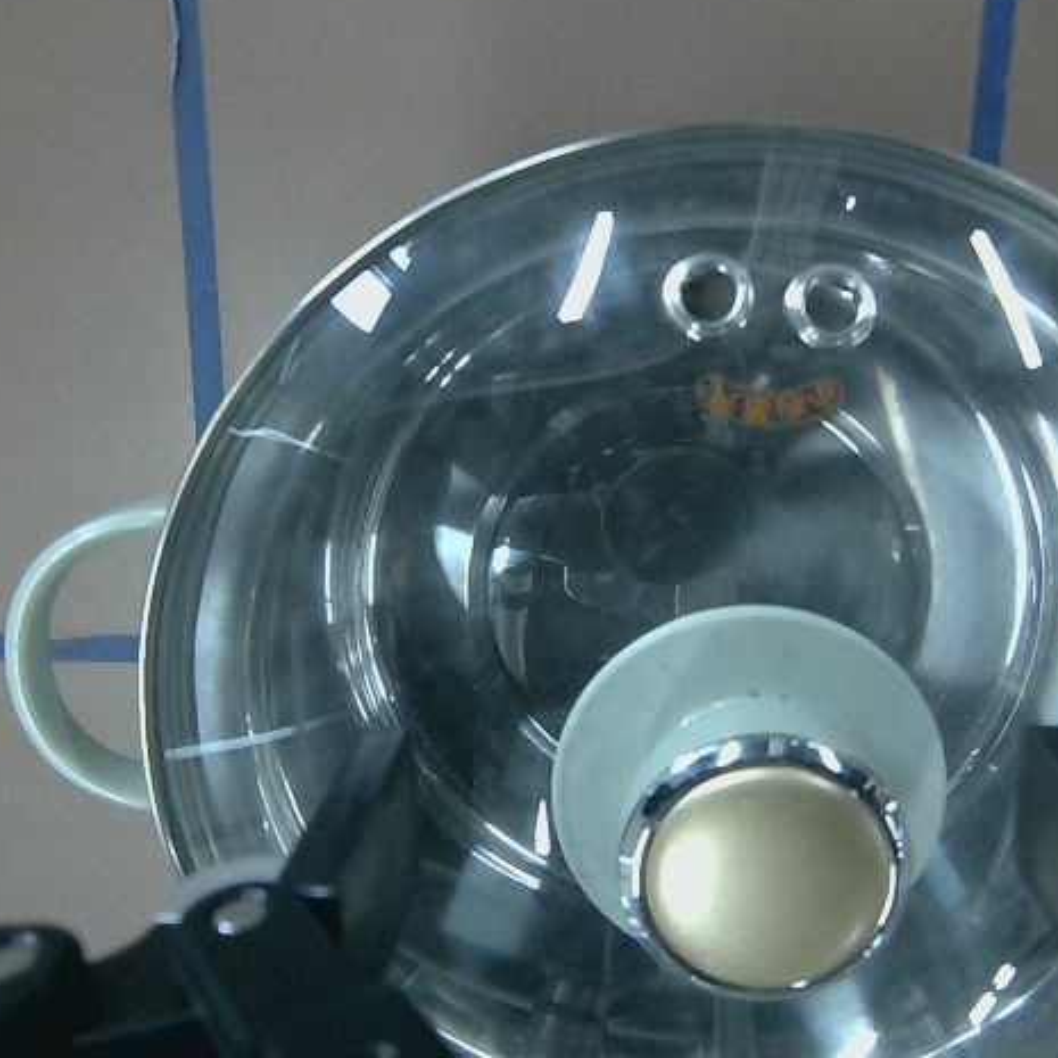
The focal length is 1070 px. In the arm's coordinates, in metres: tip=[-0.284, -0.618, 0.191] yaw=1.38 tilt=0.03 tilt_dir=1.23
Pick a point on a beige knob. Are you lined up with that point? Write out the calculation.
Beige knob: pixel (772, 874)
Spot straight below the gripper: (714, 766)
Error right in the picture ≈ 0.008 m
Error up in the picture ≈ -0.014 m
Picture right, in the arm's axes = (cos(yaw), sin(yaw)) = (cos(1.38), sin(1.38)) = (0.190, 0.982)
Picture up, in the arm's axes = (-sin(yaw), cos(yaw)) = (-0.982, 0.190)
Move = error right × picture right + error up × picture up = 0.008 × (0.190, 0.982) + (-0.014) × (-0.982, 0.190) = (0.015, 0.005) m
Target = tip + move = (-0.284, -0.618) + (0.015, 0.005) = (-0.269, -0.613) m
Distance to move = √(0.015² + 0.005²) = 0.016 m
Lined up (within 0.02 m)? 0.016 < 0.02, so yes
